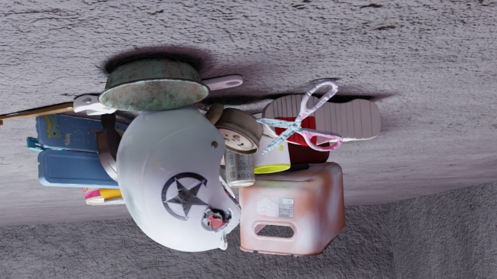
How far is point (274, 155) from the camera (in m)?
1.183
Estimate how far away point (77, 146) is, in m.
1.095
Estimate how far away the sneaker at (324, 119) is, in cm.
115.3
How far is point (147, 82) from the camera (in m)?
0.867
